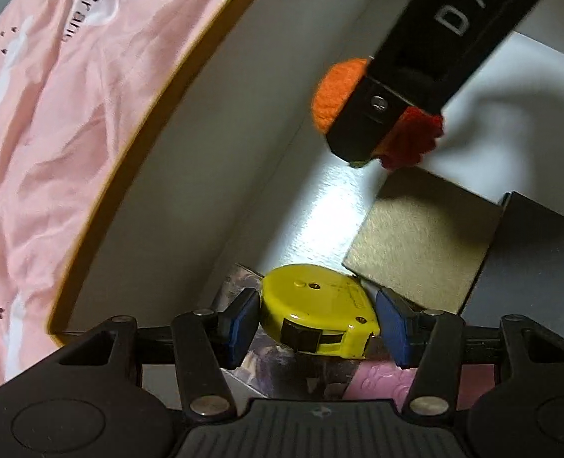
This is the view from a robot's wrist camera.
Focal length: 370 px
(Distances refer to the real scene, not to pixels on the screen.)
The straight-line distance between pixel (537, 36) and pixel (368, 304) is 22.9 cm.
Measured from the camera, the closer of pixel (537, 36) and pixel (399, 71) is pixel (399, 71).
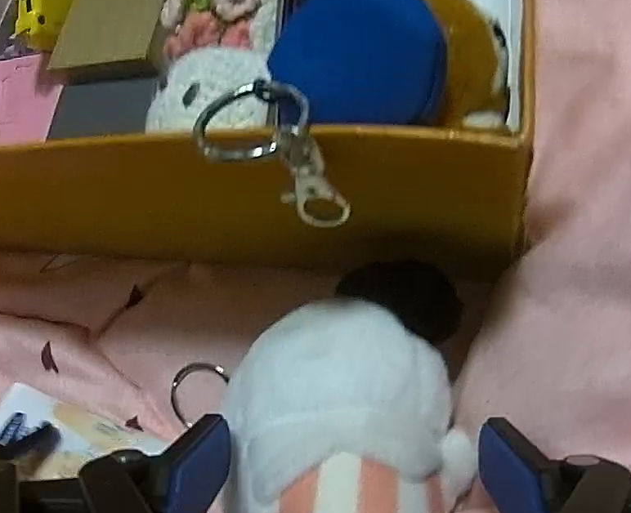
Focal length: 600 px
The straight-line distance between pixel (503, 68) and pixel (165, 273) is 16.6 cm.
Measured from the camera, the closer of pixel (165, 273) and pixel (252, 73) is pixel (252, 73).
